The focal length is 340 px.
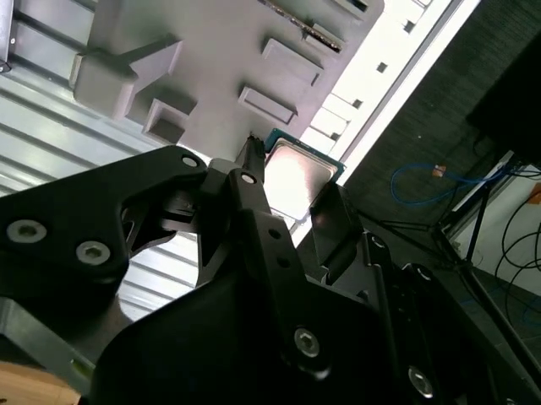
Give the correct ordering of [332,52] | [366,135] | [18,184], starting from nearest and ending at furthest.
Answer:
[332,52]
[366,135]
[18,184]

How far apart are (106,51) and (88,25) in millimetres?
26

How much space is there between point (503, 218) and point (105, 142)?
55.28 inches

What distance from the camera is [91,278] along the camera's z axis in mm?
62

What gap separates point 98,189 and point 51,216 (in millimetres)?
14

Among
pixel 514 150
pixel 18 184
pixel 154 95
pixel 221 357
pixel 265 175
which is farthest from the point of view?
pixel 514 150

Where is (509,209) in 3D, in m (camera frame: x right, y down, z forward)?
(0.898, 0.037, 1.241)

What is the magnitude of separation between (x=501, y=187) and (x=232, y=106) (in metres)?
1.219

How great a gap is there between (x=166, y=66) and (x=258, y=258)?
0.266 meters

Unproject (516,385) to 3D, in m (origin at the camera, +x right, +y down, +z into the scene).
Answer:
(0.064, 0.048, 0.085)

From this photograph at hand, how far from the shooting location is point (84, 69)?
18.2 centimetres

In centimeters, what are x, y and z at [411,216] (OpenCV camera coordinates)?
(60.5, 7.1, 142.4)

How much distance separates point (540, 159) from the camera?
917 millimetres

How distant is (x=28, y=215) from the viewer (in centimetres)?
6.6

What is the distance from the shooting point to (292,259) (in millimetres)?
84

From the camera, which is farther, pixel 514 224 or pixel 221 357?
pixel 514 224

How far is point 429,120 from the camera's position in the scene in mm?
1202

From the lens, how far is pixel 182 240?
43.0cm

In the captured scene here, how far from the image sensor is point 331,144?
1.179 ft

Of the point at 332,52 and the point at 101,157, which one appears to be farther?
the point at 101,157

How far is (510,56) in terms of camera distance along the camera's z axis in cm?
108.1

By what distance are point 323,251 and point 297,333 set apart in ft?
0.255

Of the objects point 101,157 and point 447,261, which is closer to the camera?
point 101,157
